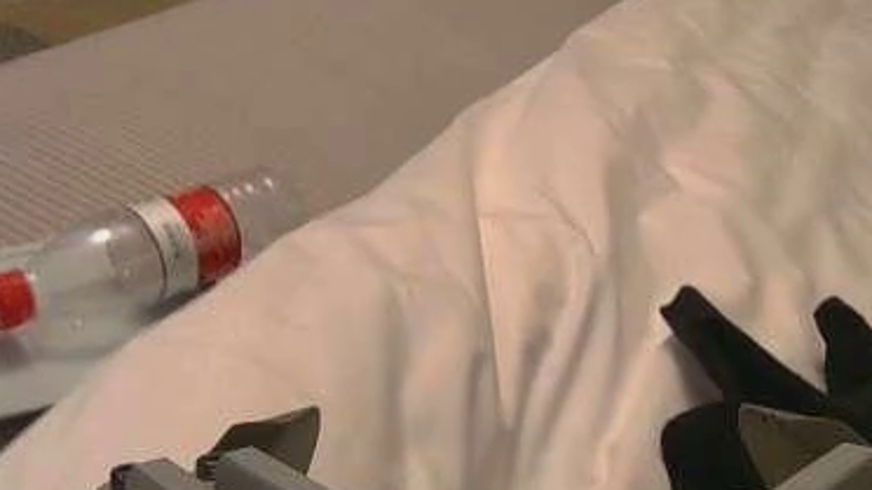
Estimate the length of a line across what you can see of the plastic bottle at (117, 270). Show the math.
Real size ≈ 19.4 cm
Endpoints: (19, 329), (278, 174)
Size in pixels = √((278 - 19)² + (329 - 174)²) = 302 px
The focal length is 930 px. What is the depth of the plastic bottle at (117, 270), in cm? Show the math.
Depth = focal length · real size / size in pixels = 930 · 19.4 / 302 = 59.7 cm
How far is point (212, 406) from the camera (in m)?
0.296
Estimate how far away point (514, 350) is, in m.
0.395
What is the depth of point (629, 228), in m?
0.503
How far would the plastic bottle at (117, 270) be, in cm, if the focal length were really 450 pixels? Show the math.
Depth = focal length · real size / size in pixels = 450 · 19.4 / 302 = 28.9 cm
